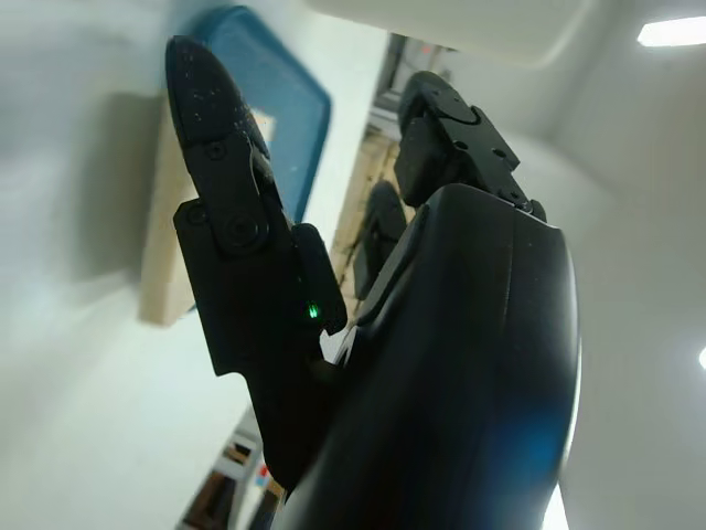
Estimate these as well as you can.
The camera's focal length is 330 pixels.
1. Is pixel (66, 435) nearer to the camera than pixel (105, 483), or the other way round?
pixel (66, 435)
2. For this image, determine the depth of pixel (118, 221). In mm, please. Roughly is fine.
Looks like 151 millimetres.
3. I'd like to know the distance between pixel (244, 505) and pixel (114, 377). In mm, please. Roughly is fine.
The distance is about 1611 millimetres.
